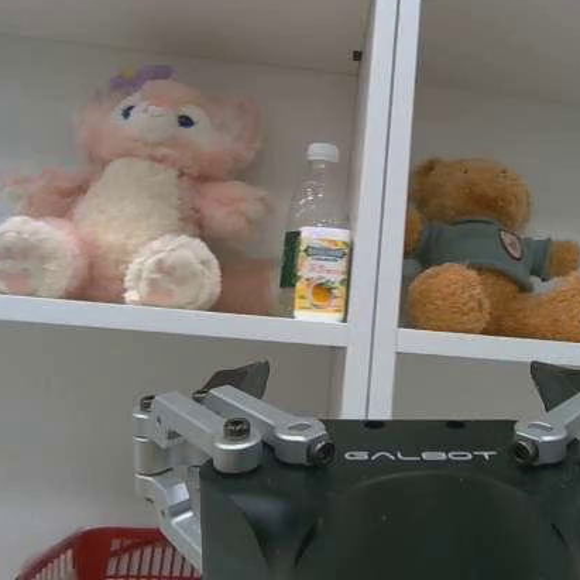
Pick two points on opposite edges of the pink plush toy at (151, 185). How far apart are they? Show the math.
Physical size: about 22.2 cm
Edge pixels: (27, 176), (265, 195)
Size in the image = sqrt((265 - 27)^2 + (195 - 176)^2) = 239 px
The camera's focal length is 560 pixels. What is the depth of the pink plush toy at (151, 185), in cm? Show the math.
Depth = focal length * physical size / size in the image = 560 * 22.2 / 239 = 52.0 cm
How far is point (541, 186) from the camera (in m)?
0.722
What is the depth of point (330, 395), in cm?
59.7
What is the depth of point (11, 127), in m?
0.650
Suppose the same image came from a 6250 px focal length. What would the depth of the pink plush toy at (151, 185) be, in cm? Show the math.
Depth = focal length * physical size / size in the image = 6250 * 22.2 / 239 = 580.5 cm
